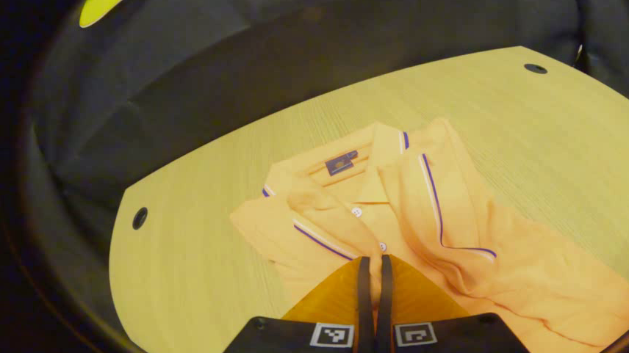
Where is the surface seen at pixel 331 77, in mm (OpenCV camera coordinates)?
(26, -227, 438)

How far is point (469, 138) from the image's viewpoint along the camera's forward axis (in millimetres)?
244

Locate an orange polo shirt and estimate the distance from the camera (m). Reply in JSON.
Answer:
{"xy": [433, 235], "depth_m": 0.159}

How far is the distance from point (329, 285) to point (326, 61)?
0.439 m

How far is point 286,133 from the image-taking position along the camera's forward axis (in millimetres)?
401

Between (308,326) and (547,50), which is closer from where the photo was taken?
(308,326)

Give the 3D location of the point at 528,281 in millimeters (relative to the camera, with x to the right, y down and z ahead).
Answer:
(154, 101, 106)

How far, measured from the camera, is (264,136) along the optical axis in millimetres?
418

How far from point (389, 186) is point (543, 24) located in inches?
32.69

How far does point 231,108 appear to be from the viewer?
0.449m

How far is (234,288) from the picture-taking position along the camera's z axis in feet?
0.731

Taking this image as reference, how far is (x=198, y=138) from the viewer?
0.479 m

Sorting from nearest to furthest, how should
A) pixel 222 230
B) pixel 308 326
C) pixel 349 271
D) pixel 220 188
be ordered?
pixel 308 326, pixel 349 271, pixel 222 230, pixel 220 188

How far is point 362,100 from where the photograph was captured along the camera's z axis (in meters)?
0.397

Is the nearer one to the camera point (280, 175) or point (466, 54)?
point (280, 175)

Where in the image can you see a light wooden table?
[580, 132]

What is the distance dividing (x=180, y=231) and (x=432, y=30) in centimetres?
65.1

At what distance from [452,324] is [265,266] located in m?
0.205

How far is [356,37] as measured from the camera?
0.380 m
